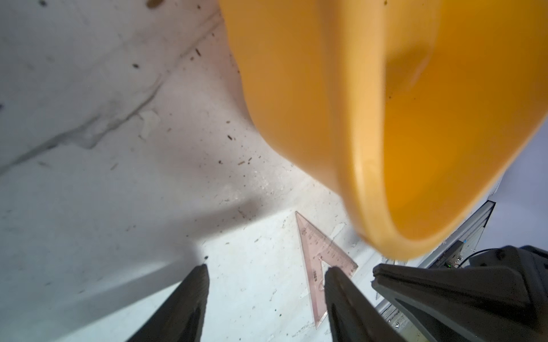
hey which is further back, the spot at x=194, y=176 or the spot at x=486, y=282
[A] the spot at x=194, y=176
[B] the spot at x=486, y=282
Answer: B
